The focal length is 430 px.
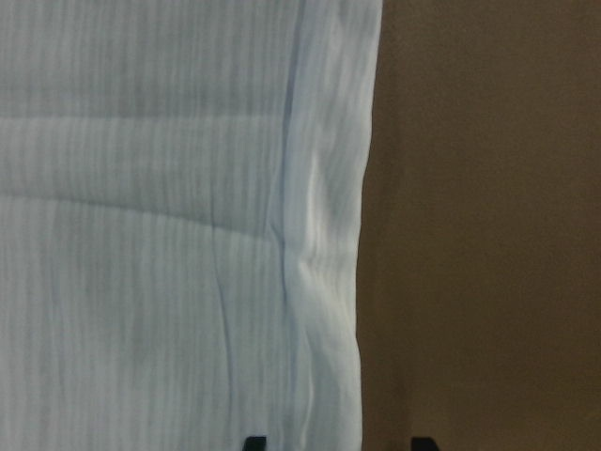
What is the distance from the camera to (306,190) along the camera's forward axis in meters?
0.152

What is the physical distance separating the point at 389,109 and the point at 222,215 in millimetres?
71

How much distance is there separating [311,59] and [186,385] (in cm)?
12.5

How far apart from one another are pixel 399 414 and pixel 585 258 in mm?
89

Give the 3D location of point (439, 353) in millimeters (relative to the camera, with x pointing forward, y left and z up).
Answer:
(159, -50, -47)

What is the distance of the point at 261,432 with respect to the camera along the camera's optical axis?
0.520 feet

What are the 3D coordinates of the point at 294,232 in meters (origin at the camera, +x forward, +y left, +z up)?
(0.152, 0.003, -0.003)

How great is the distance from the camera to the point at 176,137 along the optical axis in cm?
15.4

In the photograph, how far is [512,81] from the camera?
0.511 feet

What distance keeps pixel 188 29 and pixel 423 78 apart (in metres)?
0.085

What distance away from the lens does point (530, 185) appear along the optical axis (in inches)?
6.18

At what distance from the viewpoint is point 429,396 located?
159 mm

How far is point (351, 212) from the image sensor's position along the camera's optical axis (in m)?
0.154

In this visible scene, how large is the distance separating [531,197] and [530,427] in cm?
8.5

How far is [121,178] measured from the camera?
15.4cm

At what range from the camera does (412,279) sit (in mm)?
157

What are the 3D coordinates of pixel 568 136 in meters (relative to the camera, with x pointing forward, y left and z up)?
(0.157, -0.096, 0.032)

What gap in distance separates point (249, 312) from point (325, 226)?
0.041m
